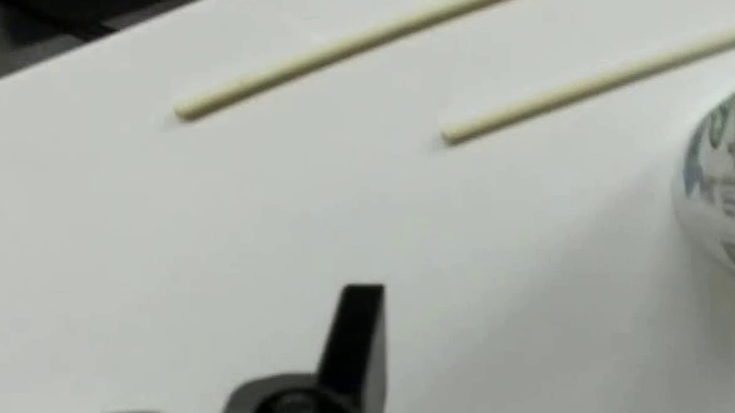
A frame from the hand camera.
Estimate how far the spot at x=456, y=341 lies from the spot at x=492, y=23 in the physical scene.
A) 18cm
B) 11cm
B

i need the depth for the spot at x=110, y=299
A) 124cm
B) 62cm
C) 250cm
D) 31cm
D

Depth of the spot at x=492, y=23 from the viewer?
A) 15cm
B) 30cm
B

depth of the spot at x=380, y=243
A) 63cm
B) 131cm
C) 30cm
C

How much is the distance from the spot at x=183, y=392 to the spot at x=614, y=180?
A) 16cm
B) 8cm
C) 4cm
A

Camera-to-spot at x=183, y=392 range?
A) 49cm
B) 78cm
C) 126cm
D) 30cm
D

